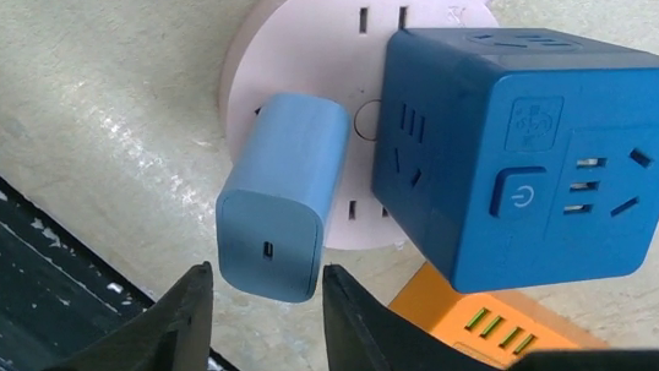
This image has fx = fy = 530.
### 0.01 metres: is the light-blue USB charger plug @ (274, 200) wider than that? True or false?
True.

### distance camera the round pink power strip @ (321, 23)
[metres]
0.163 metres.

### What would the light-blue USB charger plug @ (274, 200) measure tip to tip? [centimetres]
5.7 centimetres.

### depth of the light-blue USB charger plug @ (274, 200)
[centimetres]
12.6 centimetres.

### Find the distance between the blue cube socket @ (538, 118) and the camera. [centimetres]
12.1 centimetres.

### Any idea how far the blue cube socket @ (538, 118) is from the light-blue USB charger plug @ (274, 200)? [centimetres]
6.3 centimetres.

